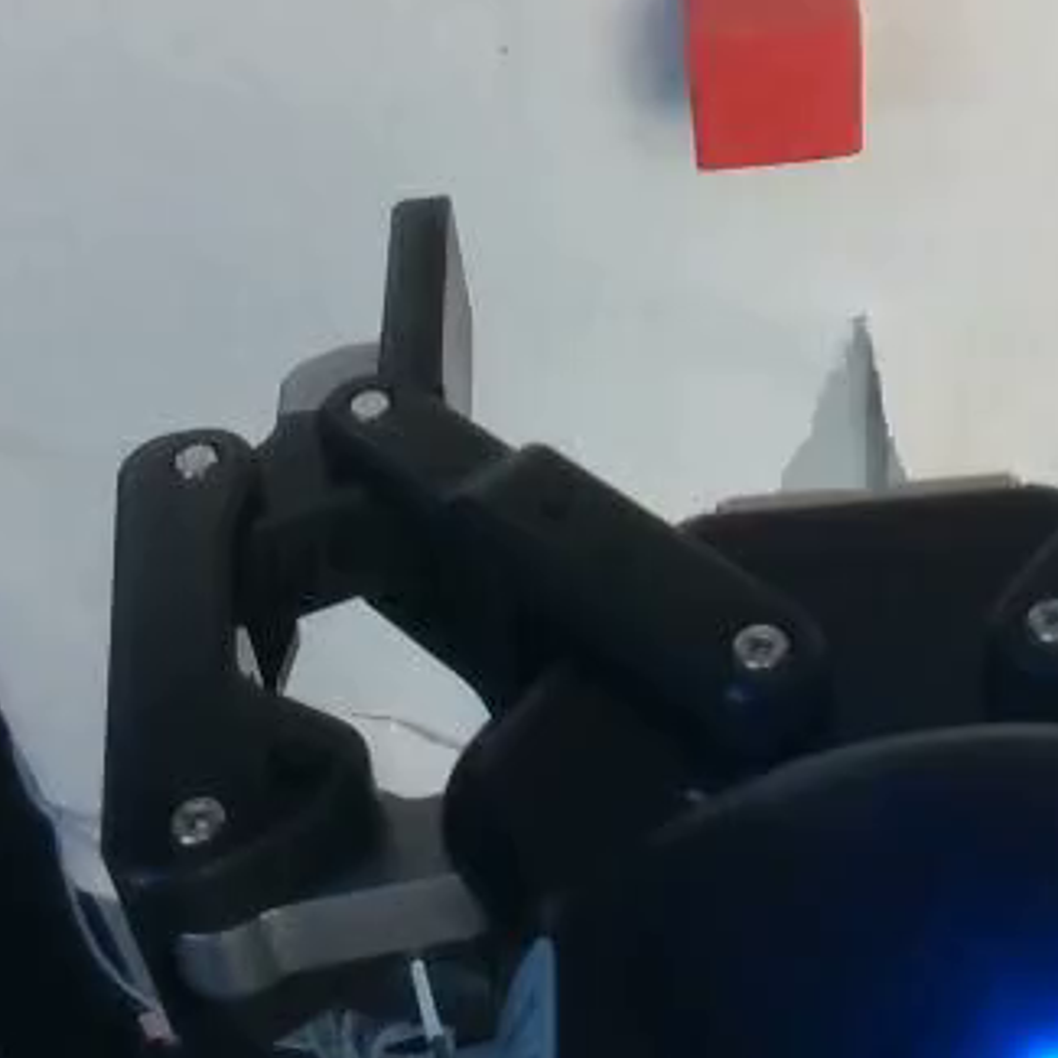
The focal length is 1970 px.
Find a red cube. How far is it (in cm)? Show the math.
Pixel: (769, 43)
Edge pixels: (685, 58), (860, 40)
Size in the image = √((860 − 685)² + (58 − 40)²) = 176 px
Physical size ≈ 4.9 cm
Depth = focal length × physical size ÷ size in the image = 1970 × 4.9 ÷ 176 = 54.8 cm
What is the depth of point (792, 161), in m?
0.590
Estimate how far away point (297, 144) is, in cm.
64.9
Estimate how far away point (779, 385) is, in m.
0.724
